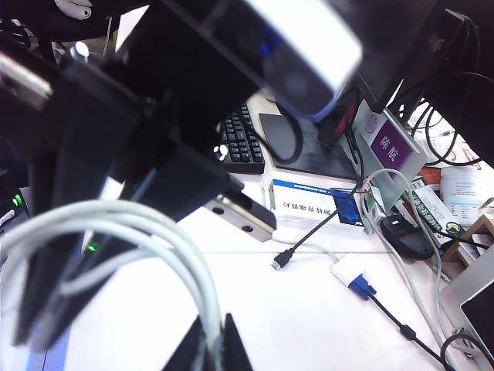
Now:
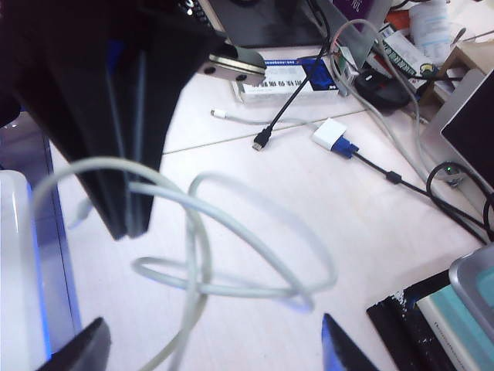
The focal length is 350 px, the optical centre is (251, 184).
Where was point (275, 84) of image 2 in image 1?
[305, 208]
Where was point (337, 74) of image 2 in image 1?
[365, 211]
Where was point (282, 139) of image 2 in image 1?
[301, 263]
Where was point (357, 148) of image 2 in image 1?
[375, 292]
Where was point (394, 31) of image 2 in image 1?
[425, 185]
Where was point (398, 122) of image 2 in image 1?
[419, 273]
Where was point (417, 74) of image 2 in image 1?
[443, 230]
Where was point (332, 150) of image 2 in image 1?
[349, 287]
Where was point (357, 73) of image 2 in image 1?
[384, 215]
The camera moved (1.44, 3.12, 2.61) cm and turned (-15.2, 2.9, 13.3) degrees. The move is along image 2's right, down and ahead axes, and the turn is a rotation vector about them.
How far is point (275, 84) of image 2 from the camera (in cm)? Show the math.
Match in image 1: (305, 208)
Lens distortion: small
Without the rotation = (305, 208) rotated by (15.2, -2.9, -13.3) degrees = (281, 104)
Disparity in y = 104 − 84 = 20 px
Pixels from centre = 104 − 184 = -80 px
Depth = (focal length × move down − pixels from centre × move ahead) ÷ disparity = (350 × 3.12 − (-80) × 2.61) ÷ 20 = (1092 − (-208.8)) ÷ 20 = 1300.8 ÷ 20 = 65.0 cm
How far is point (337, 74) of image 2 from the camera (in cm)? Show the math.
Match in image 1: (365, 211)
Lens distortion: small
Without the rotation = (365, 211) rotated by (15.2, -2.9, -13.3) degrees = (341, 93)
Disparity in y = 93 − 74 = 19 px
Pixels from centre = 93 − 184 = -91 px
Depth = (focal length × move down − pixels from centre × move ahead) ÷ disparity = (350 × 3.12 − (-91) × 2.61) ÷ 19 = (1092 − (-237.51)) ÷ 19 = 1329.51 ÷ 19 = 70.0 cm
